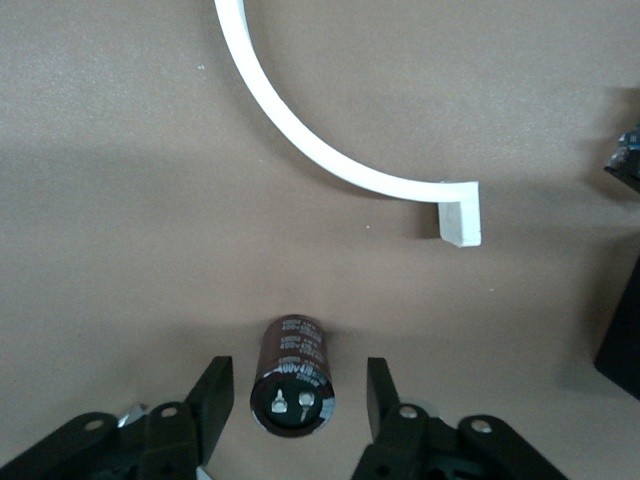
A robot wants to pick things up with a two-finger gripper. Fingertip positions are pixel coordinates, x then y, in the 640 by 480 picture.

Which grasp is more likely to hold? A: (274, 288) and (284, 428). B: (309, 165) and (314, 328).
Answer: A

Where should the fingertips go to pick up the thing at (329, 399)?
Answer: [[231, 360], [353, 361]]

